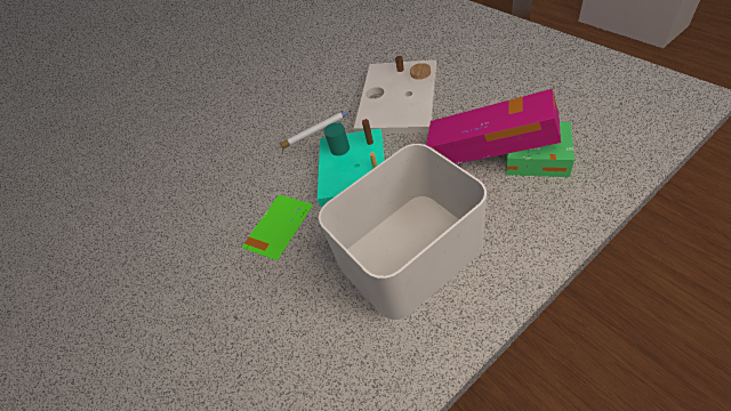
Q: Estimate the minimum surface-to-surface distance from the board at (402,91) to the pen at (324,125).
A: About 0.013 meters.
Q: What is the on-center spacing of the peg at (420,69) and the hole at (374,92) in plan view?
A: About 0.077 meters.
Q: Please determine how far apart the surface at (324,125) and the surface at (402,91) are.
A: About 0.123 meters.
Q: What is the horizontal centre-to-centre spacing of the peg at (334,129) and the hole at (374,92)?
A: About 0.122 meters.
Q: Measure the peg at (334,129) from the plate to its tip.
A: About 0.034 meters.
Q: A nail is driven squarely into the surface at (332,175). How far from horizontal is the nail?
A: About 90°.
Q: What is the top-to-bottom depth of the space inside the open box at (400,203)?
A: About 0.086 meters.
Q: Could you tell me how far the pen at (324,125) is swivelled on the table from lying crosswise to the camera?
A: About 29°.
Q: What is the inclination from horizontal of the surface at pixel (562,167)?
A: About 90°.
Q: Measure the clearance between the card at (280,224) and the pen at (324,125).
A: About 0.084 meters.
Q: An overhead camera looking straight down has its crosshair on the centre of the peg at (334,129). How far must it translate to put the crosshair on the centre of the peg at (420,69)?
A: About 0.186 meters.
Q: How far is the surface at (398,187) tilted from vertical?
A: About 0°.
